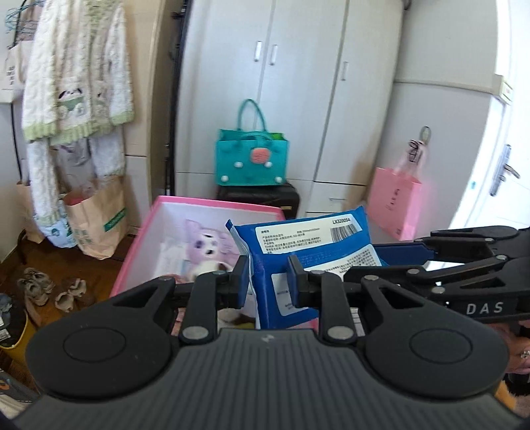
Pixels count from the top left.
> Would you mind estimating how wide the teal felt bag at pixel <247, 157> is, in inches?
approx. 11.3 in
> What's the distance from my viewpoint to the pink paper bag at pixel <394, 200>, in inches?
approx. 39.7 in
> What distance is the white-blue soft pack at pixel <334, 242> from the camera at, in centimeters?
approx. 18.6 cm
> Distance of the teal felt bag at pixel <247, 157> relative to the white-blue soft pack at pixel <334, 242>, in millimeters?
approx. 820 mm
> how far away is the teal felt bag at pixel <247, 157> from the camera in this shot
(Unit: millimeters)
approx. 966 mm
